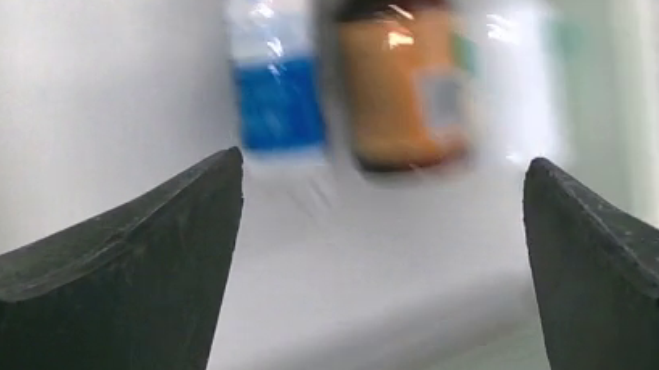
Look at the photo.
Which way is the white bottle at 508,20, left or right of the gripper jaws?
Right.
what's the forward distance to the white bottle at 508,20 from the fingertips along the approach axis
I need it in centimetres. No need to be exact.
9 cm.
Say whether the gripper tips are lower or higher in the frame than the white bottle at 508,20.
Lower.
